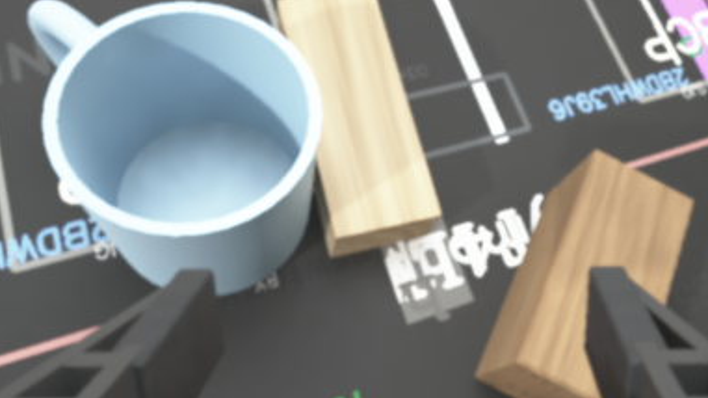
lateral correction for the mug:
left
fingertips to the block located at [359, 125] (centimeters):
13.6
end effector to the block located at [554, 281] axial (centimeters):
8.7
the mug distance along gripper axis (centimeters):
13.8
tip-to-point [363, 343] offset (centimeters; use signs: + is right and down and forward):
-2.4, +7.8, +10.3
tool tip to point [103, 296] along axis (centimeters):
9.5
lateral correction for the block located at [554, 281]:
right
